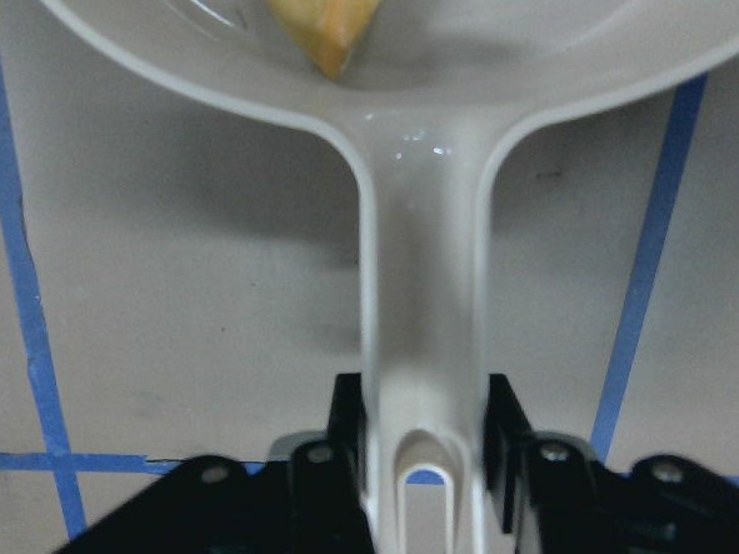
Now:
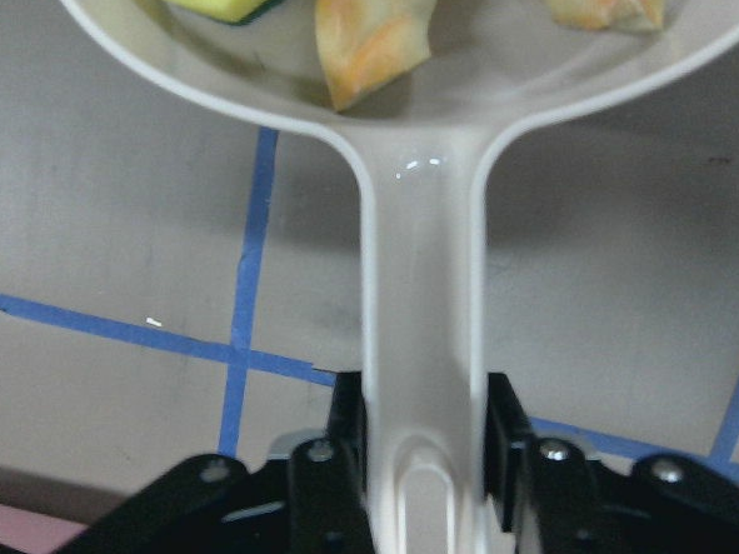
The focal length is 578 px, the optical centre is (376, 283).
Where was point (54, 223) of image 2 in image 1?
out of view
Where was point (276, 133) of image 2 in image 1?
[22, 219]
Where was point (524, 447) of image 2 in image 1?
on the gripper
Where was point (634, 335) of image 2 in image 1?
hidden
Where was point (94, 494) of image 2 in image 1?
out of view
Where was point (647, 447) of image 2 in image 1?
hidden
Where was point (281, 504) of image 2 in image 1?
on the gripper
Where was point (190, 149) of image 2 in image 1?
out of view
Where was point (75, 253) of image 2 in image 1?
out of view
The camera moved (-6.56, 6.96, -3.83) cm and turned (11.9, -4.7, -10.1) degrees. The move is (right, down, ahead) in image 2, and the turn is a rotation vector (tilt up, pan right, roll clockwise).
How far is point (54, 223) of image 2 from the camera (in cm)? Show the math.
Same point in image 1: out of view, so can't triangulate
Estimated depth: about 27.9 cm
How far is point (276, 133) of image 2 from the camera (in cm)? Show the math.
Same point in image 1: (22, 219)
Lens distortion: small
Without the rotation = (22, 219) rotated by (-11.9, 4.7, 10.1) degrees = (93, 285)
Shift in x = 93 - 276 = -183 px
Pixels from centre = 93 - 376 = -283 px
Depth = (focal length * move right - pixels from centre * move ahead) / shift = (578 * (-6.56) - (-283) * (-3.83)) / (-183) = (-3791.68 - 1083.89) / (-183) = -4875.57 / (-183) = 26.6 cm
